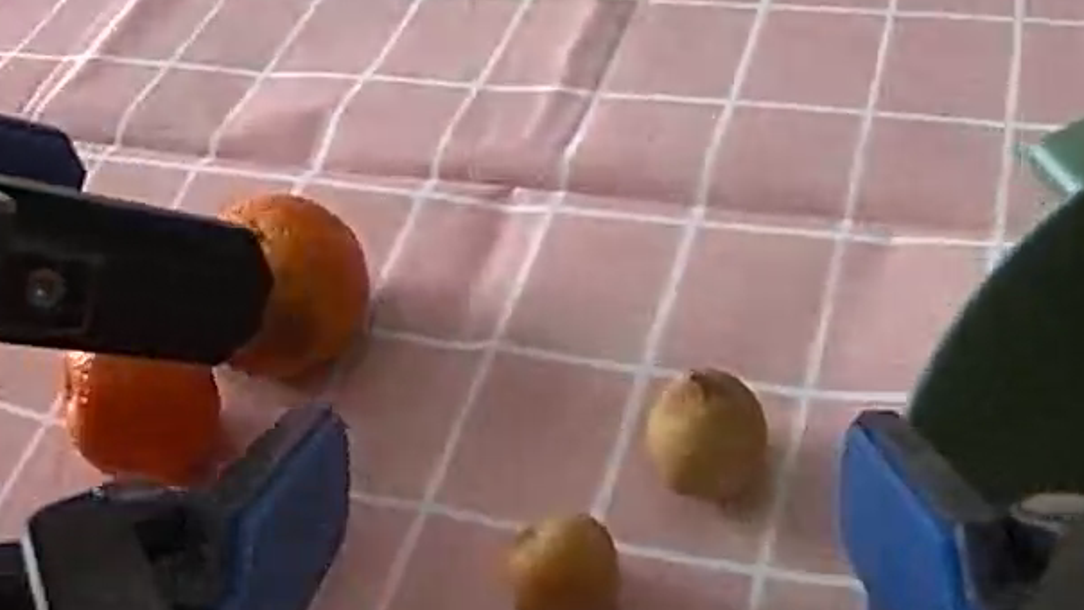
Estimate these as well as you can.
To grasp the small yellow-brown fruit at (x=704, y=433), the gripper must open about 0.026 m.
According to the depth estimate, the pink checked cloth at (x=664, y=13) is 0.413 m from the camera.
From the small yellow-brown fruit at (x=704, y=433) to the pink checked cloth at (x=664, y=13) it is 0.171 m.
